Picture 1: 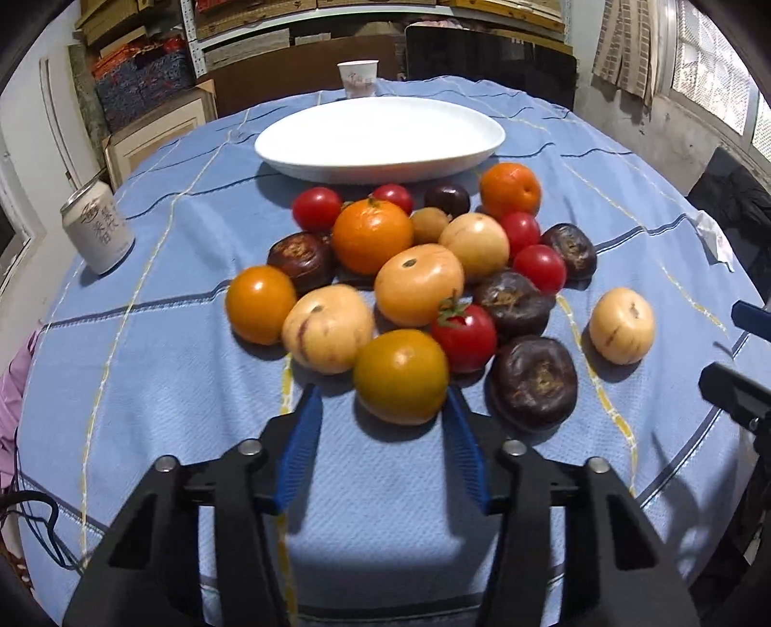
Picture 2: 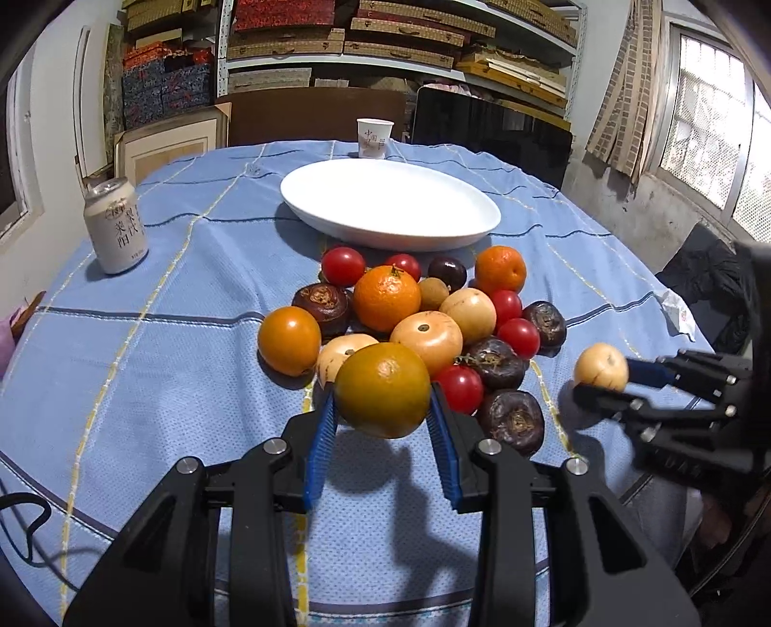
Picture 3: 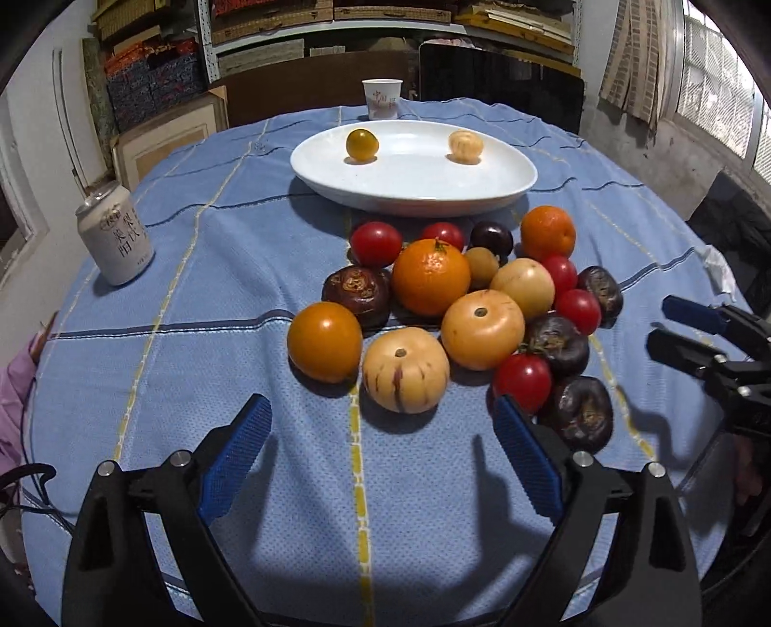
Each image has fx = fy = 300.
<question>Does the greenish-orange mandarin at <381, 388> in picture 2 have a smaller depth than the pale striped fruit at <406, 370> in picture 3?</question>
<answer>yes</answer>
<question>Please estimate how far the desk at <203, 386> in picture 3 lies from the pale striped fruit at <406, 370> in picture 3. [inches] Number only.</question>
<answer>4.7</answer>
